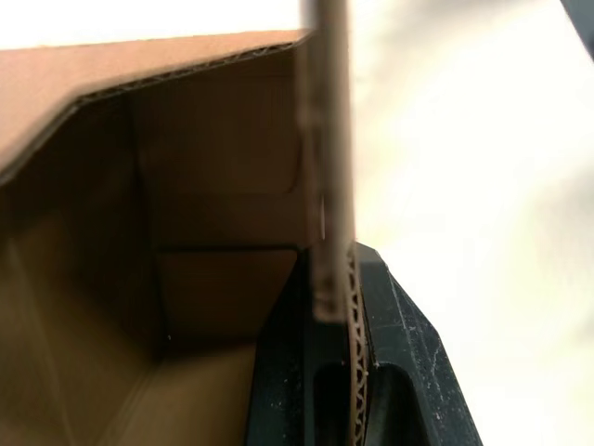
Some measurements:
I want to know how far the spot at pixel [298, 320] is from the camera. (Unit: cm) -> approximately 6.7 cm
the spot at pixel [374, 332] or the spot at pixel [399, 16] nearer to camera -> the spot at pixel [374, 332]
Tell me how far into the scene the spot at pixel [293, 319] sits, measured from the camera. (Unit: cm) -> approximately 6.7 cm
Which sits closer to the camera, the spot at pixel [445, 14] or the spot at pixel [383, 333], in this frame? -> the spot at pixel [383, 333]
